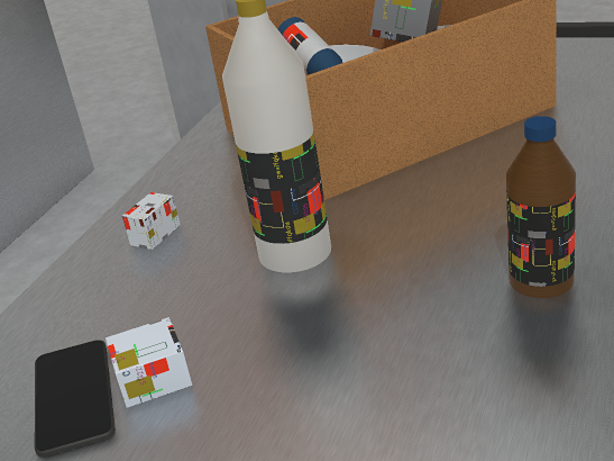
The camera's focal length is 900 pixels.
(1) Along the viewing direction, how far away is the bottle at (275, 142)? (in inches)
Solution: 37.8 in
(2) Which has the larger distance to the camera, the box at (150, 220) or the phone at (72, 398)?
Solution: the box
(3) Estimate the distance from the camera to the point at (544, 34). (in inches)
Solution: 49.4 in
